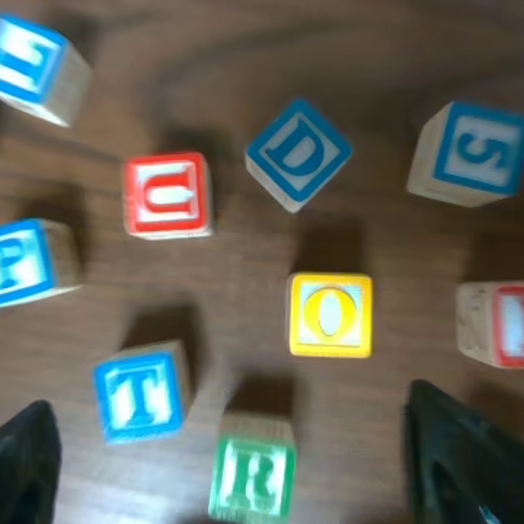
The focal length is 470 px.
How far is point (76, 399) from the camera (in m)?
0.21
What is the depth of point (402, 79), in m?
0.21
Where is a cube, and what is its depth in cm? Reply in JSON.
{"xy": [299, 153], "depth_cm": 17.8}
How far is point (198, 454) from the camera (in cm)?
20.8
